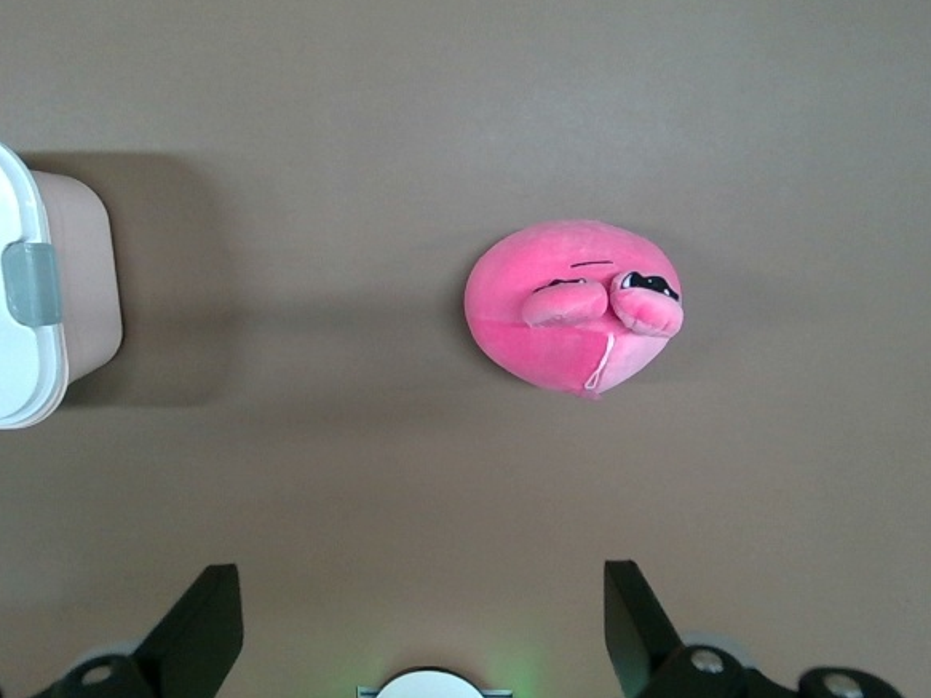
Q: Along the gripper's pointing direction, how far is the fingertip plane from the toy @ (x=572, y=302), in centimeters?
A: About 28.0 centimeters along the axis.
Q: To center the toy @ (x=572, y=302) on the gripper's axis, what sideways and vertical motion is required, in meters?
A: Move the gripper 0.090 meters to the right and 0.060 meters up.
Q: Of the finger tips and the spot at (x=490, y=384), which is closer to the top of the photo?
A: The spot at (x=490, y=384) is closer to the top edge than the finger tips.
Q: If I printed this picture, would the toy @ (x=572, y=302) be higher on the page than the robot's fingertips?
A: Yes.
